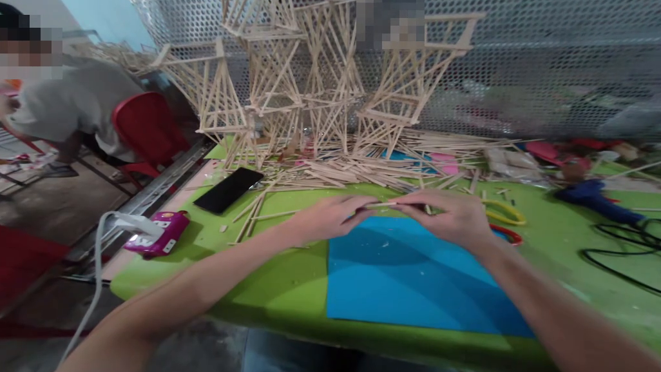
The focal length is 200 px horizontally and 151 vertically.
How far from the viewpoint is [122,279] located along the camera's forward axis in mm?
253

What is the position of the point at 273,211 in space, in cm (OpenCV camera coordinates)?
(-11.8, 7.0, 39.5)

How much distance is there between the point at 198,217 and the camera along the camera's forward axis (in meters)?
0.366

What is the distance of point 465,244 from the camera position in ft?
0.870

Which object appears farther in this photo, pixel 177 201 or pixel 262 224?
pixel 177 201

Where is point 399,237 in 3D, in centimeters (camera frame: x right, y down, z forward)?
(11.7, 12.0, 36.3)

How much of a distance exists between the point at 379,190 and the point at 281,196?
8.43 inches

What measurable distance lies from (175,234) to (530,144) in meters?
0.878

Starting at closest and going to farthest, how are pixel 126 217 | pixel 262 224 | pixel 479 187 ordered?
pixel 126 217
pixel 262 224
pixel 479 187

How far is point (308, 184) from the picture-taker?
46.0 cm

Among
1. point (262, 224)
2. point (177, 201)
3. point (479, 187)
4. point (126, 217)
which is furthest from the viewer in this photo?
point (479, 187)

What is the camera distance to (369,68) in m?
0.516

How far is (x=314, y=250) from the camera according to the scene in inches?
12.83

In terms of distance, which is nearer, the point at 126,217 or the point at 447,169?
the point at 126,217

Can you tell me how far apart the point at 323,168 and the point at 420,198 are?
26.5 cm

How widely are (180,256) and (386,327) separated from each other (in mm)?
337

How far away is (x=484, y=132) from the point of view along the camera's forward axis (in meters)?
0.665

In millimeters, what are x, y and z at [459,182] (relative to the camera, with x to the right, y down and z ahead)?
(282, -6, 501)

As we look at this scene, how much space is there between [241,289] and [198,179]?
1.181ft

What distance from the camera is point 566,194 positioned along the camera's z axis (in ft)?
1.577

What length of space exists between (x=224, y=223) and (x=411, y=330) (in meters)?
0.355

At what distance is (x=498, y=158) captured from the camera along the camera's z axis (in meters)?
0.568
